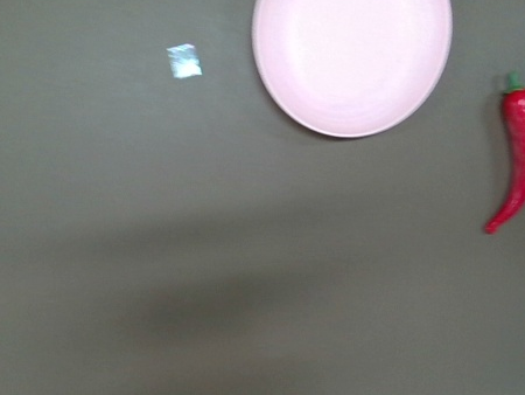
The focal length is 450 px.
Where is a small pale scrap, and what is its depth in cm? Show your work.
Position in the image: (186, 61)
Edges: (180, 44), (188, 77)
Apparent span = sqrt((188 - 180)**2 + (77 - 44)**2) = 34 px
Actual span ~ 3.3 cm
Distance from the camera = focal length * actual span / apparent span = 450 * 3.3 / 34 = 43.7 cm
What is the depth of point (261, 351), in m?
0.544
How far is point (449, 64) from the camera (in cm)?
47.8
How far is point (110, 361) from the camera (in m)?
0.535
